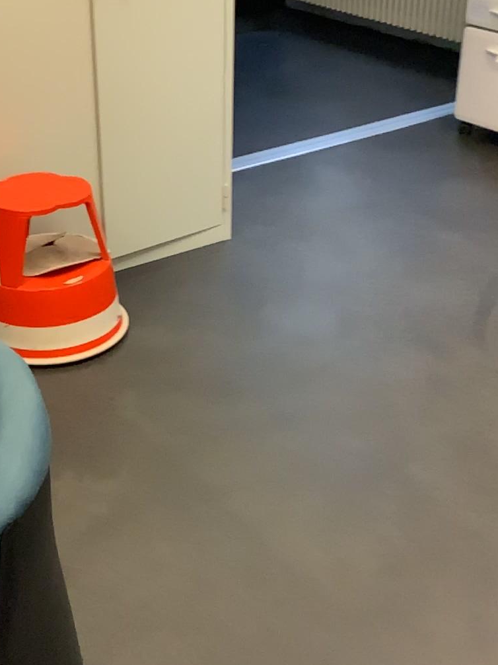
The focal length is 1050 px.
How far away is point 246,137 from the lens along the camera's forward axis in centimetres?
445

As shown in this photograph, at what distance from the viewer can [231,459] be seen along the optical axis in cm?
247

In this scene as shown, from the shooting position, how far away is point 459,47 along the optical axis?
4.35 metres

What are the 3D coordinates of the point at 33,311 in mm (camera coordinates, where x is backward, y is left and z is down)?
(-2775, 576, -58)

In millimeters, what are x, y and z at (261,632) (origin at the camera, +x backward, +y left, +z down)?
(-1985, -22, 561)

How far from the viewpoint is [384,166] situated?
418 cm

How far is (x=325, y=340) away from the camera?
2963mm

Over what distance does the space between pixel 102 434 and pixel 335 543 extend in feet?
2.16

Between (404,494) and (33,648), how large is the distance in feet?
4.47

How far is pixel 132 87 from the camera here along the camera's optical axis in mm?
3092

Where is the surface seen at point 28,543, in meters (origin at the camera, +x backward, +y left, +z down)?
(-1.06, 0.22, 0.21)

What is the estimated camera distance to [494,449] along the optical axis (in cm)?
252

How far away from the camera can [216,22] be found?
10.6ft

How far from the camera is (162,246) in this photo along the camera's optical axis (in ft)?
11.1
